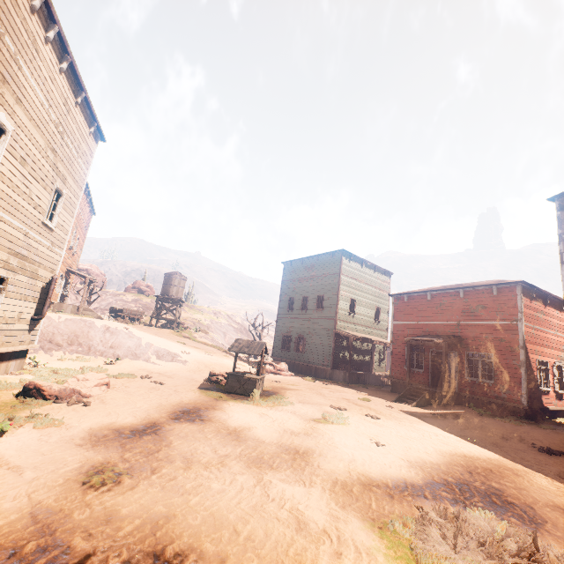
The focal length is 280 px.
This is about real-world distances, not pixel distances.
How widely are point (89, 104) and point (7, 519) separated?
14.2 meters

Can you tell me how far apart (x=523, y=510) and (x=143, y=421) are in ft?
27.0

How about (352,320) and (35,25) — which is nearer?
(35,25)

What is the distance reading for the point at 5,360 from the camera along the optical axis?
401 inches

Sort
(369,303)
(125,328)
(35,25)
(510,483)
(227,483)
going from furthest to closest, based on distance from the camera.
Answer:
(369,303) → (125,328) → (35,25) → (510,483) → (227,483)

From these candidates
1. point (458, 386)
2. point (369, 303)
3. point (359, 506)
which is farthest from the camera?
point (369, 303)

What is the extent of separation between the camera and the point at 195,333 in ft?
110

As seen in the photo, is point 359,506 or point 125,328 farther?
point 125,328

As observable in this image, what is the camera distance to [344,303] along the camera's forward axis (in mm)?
24516

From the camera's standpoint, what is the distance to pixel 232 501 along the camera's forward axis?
4.24 metres

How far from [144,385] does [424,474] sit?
10.3 metres

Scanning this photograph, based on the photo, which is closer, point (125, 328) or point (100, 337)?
point (100, 337)

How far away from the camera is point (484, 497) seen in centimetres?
539

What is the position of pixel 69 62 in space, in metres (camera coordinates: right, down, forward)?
(-7.43, -7.68, 9.84)

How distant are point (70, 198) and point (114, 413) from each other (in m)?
9.74

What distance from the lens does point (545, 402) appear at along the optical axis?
14555 mm

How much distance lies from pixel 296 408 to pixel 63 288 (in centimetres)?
2623

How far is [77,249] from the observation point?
27344 mm

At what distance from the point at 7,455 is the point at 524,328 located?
64.4ft

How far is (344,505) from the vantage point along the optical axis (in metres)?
4.45

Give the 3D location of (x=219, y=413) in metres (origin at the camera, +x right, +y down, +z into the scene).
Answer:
(-1.97, 4.18, 8.95)

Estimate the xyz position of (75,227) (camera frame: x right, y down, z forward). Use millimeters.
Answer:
(-17988, -4718, 24547)

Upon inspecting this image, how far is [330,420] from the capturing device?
9.41 meters
